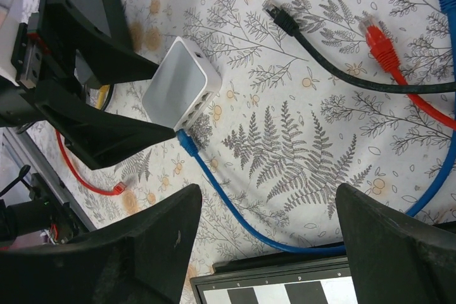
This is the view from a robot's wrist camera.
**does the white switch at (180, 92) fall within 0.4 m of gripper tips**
yes

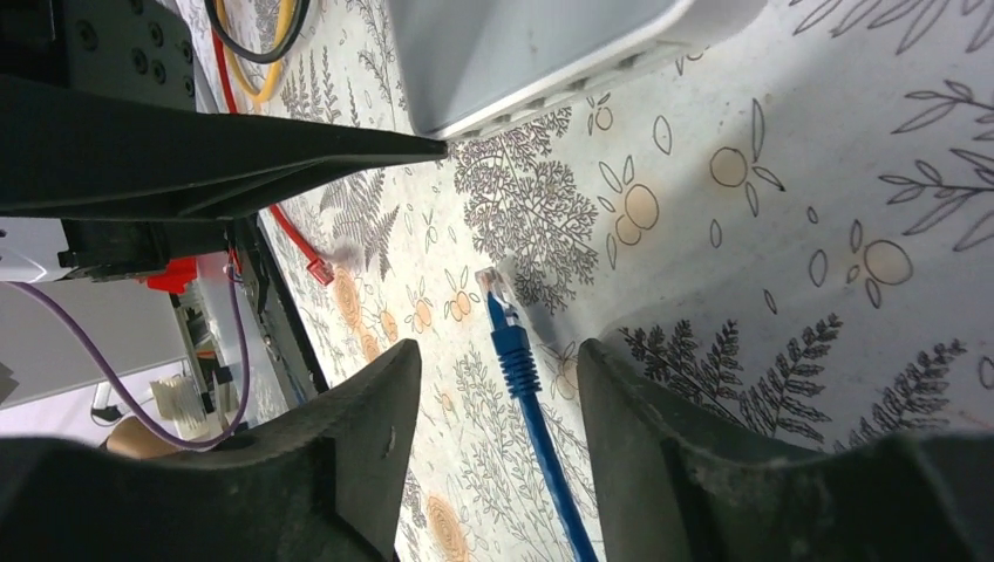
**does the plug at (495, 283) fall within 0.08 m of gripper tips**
yes

